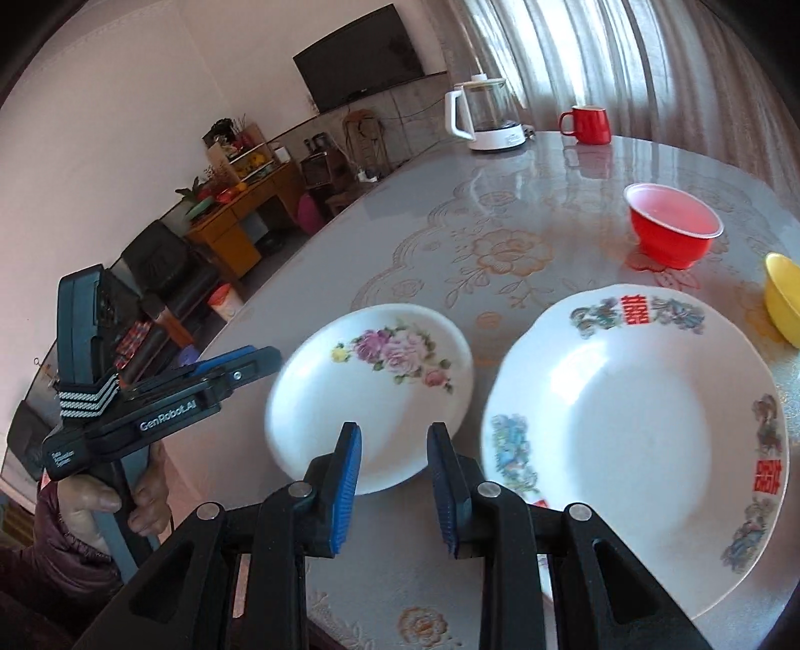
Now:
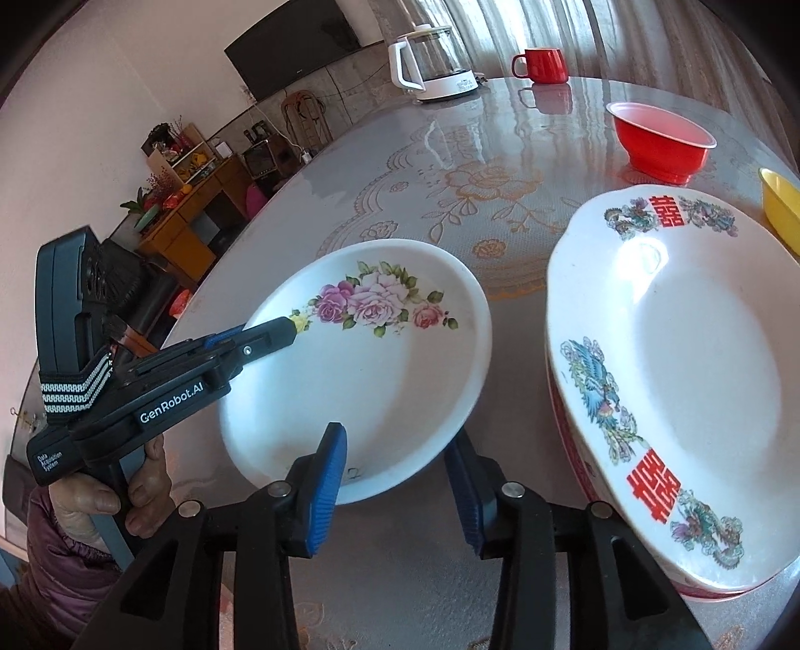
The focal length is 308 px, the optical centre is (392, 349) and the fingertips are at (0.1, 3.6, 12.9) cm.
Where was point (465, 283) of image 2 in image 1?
[461, 356]
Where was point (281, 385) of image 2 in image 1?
[316, 401]
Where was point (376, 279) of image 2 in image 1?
[407, 336]
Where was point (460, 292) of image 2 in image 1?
[457, 363]
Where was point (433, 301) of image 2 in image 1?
[443, 367]
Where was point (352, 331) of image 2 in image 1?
[379, 374]
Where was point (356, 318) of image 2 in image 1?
[384, 363]
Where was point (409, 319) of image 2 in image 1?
[422, 376]
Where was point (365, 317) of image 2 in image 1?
[391, 365]
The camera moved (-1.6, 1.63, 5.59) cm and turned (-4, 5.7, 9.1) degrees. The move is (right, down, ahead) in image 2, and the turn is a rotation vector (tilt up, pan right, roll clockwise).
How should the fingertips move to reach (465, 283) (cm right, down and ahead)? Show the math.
In image 1: (461, 356)
Lens distortion: small
Without the rotation = (461, 356) rotated by (4, -5.7, -9.1) degrees = (428, 326)
Parallax in y = 326 - 283 = 43 px
Pixels from centre = 326 - 349 = -23 px
Depth = (focal length * move down - pixels from centre * move ahead) / parallax = (308 * 1.63 - (-23) * 5.59) / 43 = (502.04 - (-128.57)) / 43 = 630.61 / 43 = 14.7 cm
Right of the camera = (x - centre x) * depth / focal length = (465 - 392) * 14.7 / 308 = 3.5 cm
Down from the camera = (y - centre y) * depth / focal length = (283 - 349) * 14.7 / 308 = -3.1 cm
Offset = (right, down, depth) - fingertips = (3.5, -3.1, 14.7) - (0.1, 3.6, 12.9) = (3.4, -6.7, 1.8) cm
Is that point where the fingertips would close? no
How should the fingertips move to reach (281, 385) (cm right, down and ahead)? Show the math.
In image 1: (316, 401)
Lens distortion: too large to triangulate
Depth by eye ≈ 16.9 cm
Right of the camera ≈ -6.4 cm
Down from the camera ≈ 2.1 cm
Offset = (right, down, depth) - fingertips = (-6.4, 2.1, 16.9) - (0.1, 3.6, 12.9) = (-6.5, -1.5, 4.0) cm
Is that point where the fingertips would close? no
